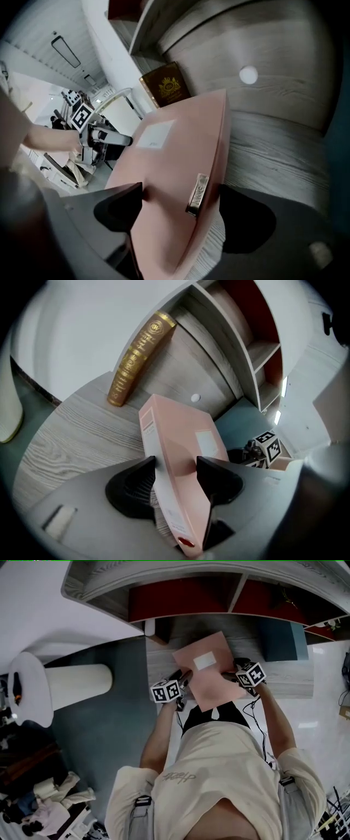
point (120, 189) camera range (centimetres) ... 8
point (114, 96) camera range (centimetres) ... 72
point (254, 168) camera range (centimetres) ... 13
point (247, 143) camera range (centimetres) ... 17
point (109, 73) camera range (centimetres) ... 162
